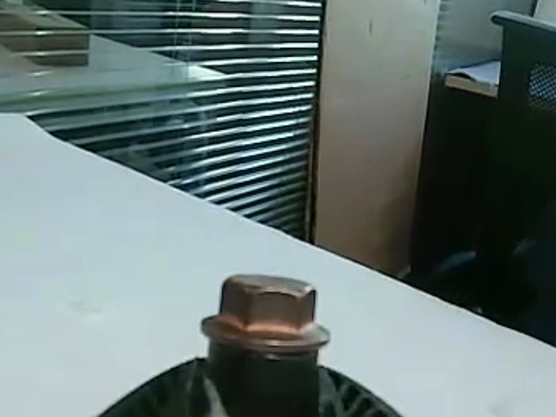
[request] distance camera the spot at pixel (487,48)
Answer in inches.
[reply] About 70.6 in
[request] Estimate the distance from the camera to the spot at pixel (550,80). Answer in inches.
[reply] About 21.8 in
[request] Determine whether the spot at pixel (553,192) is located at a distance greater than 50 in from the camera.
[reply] No
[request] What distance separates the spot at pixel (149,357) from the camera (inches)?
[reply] About 14.9 in
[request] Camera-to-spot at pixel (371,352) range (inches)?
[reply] About 16.5 in
